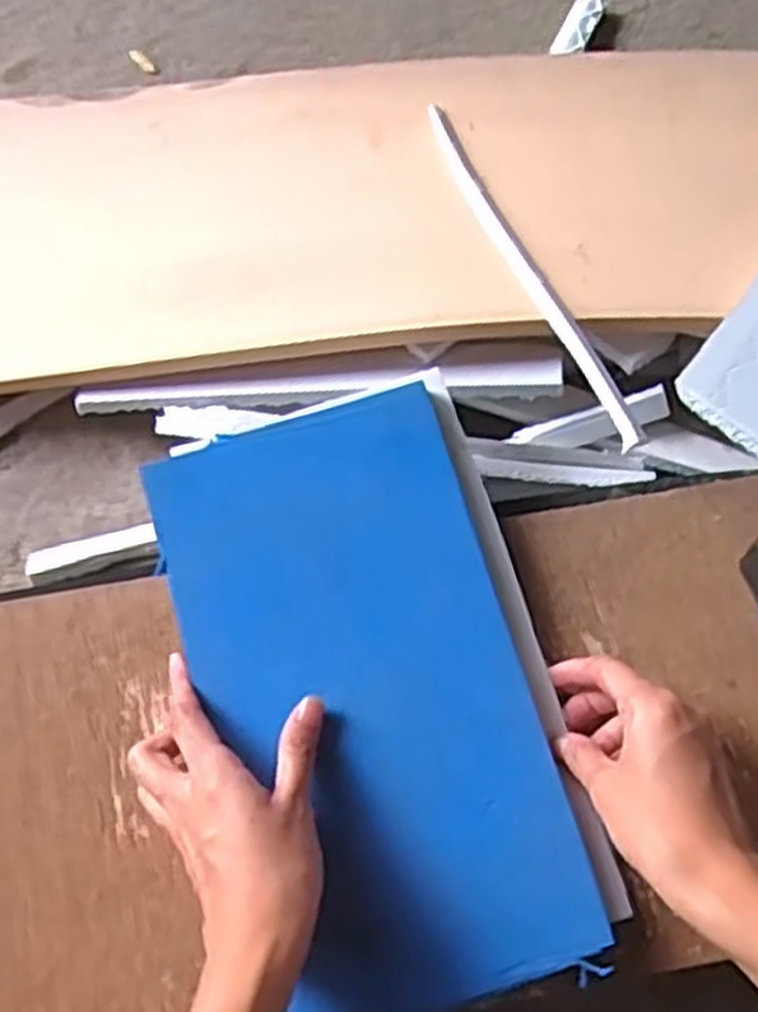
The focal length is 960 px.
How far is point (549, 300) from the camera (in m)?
0.545
